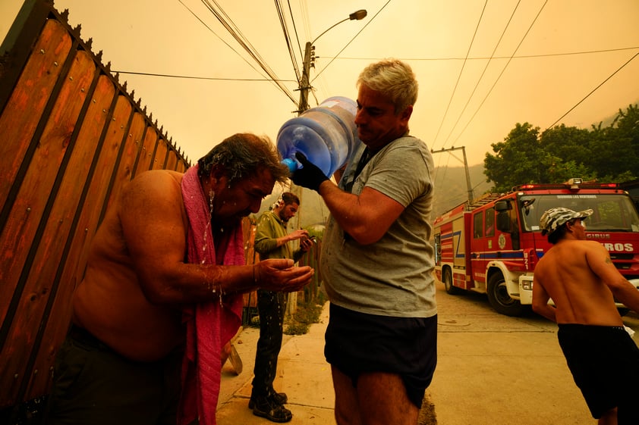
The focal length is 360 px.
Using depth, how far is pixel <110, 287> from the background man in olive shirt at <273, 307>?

Around 1.56 m.

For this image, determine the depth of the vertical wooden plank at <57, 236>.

Around 1.93 m.

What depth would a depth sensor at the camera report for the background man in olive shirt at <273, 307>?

Around 2.89 m.

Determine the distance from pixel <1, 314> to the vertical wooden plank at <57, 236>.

Around 0.43 m.

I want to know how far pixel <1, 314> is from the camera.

Around 1.71 m.

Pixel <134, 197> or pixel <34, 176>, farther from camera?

Pixel <34, 176>.

